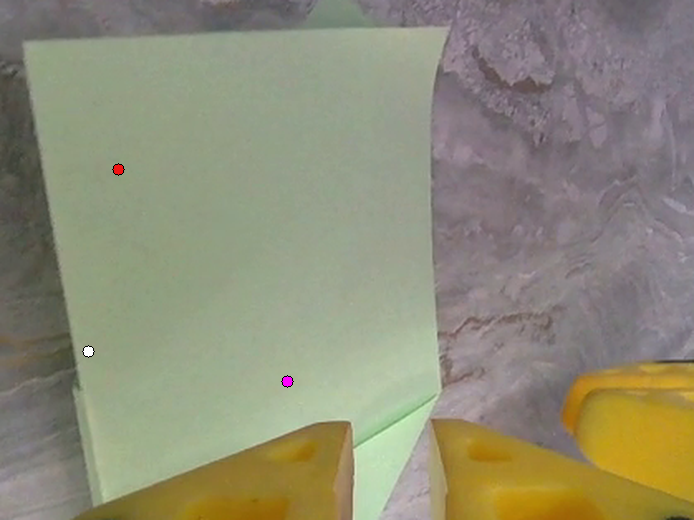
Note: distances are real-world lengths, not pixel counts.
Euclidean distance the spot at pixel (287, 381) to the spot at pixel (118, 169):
0.061 m
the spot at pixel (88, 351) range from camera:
0.119 m
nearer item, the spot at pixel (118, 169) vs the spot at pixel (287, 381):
the spot at pixel (118, 169)
